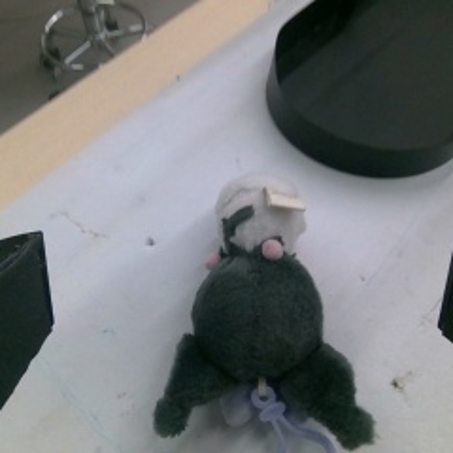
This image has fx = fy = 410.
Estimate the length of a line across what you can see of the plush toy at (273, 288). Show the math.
Physical size ~ 10.7 cm
Edges: (265, 406), (281, 182)
Size in the image = sqrt((281 - 265)**2 + (406 - 182)**2) = 225 px
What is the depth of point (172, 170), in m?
0.281
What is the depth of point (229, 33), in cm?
37.7
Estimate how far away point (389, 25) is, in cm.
34.9
